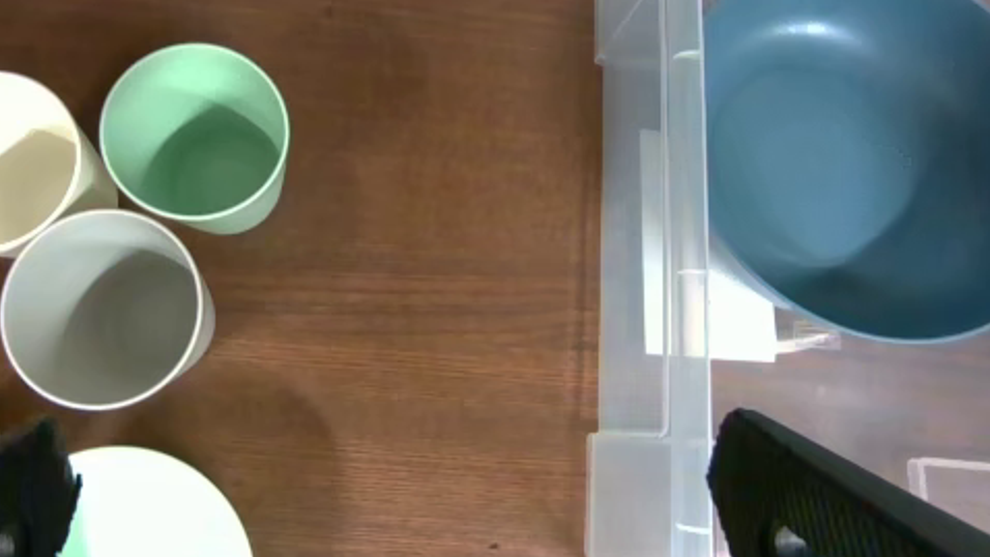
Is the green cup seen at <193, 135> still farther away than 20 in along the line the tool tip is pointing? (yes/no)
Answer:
No
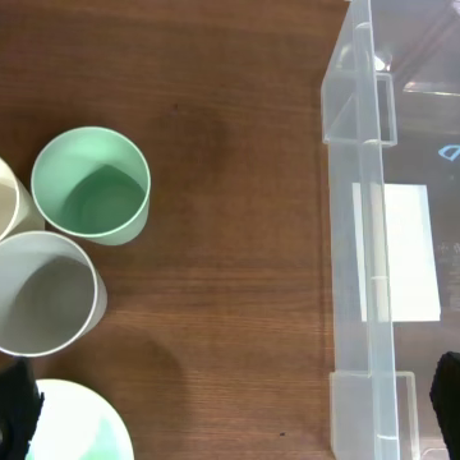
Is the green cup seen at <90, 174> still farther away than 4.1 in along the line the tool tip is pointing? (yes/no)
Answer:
Yes
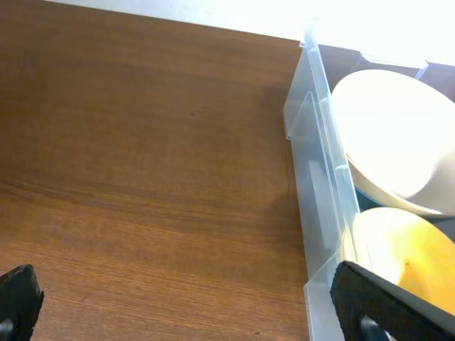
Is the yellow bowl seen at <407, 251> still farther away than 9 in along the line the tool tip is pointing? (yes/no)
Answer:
No
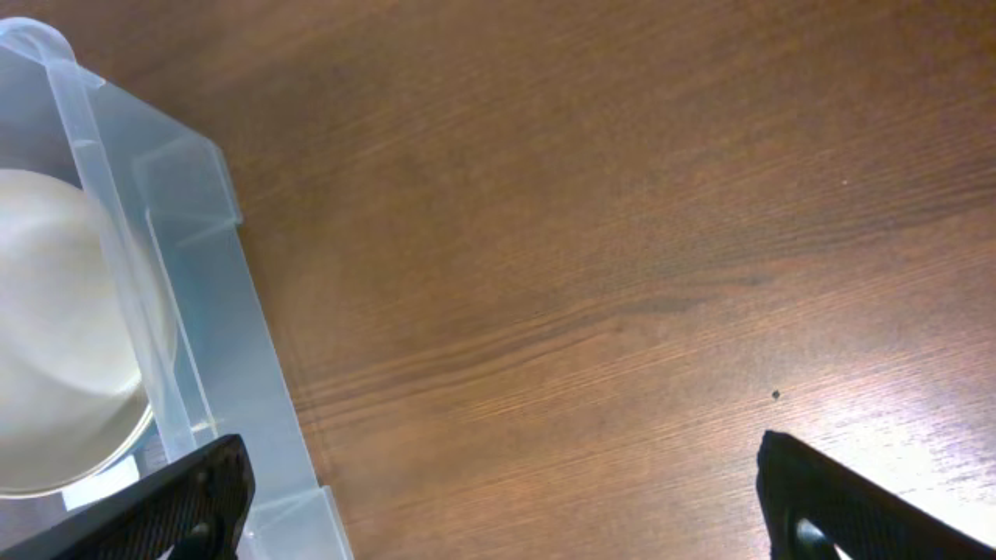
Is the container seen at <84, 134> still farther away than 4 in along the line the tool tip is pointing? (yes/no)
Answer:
Yes
